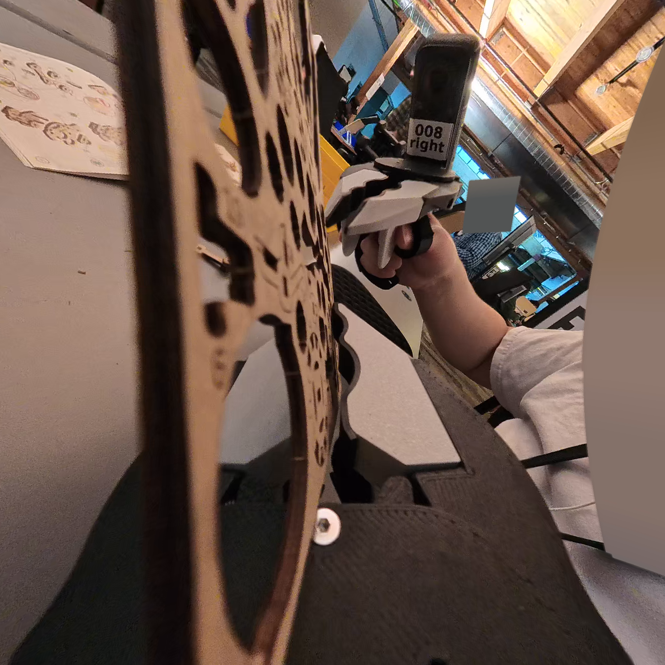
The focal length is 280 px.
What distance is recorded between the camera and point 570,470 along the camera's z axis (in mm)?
203

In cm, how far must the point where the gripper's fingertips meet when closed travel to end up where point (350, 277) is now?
26.4

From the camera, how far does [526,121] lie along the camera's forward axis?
442.9 cm

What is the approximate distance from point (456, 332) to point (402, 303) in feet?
0.799

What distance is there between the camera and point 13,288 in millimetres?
129

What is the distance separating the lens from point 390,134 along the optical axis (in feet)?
3.439

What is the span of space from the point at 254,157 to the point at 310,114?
58mm

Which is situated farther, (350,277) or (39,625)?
(350,277)

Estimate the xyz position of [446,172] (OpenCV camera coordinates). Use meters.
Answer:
(0.099, -0.138, 0.241)

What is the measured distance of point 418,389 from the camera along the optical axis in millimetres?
84

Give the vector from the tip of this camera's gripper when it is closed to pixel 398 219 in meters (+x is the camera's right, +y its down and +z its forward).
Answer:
(0.045, -0.061, 0.032)

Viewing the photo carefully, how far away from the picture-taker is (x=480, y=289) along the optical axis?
2065 millimetres

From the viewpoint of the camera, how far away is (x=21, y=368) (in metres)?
0.114

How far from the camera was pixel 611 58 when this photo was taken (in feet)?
10.623

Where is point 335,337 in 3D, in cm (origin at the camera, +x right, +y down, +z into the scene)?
(0.1, 0.2, 12.3)

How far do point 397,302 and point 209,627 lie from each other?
1.872 feet

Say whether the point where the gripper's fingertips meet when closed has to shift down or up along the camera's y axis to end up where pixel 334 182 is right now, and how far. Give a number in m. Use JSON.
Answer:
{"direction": "up", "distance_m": 0.244}

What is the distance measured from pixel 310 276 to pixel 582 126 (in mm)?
6353

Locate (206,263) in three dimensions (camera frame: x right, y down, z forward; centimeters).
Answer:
(-10.7, -5.9, 23.7)

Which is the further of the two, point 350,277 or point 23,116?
point 350,277

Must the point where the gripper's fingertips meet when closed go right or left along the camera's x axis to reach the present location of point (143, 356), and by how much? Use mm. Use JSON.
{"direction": "left", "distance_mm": 19}

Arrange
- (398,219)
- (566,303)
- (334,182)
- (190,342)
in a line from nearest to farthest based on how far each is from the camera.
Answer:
1. (190,342)
2. (398,219)
3. (334,182)
4. (566,303)

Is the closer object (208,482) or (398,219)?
(208,482)

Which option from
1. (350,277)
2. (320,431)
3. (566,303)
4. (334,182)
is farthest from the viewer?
(566,303)

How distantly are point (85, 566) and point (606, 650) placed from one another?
83 millimetres

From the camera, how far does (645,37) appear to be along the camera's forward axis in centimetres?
280.9

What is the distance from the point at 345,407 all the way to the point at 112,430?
10.9cm
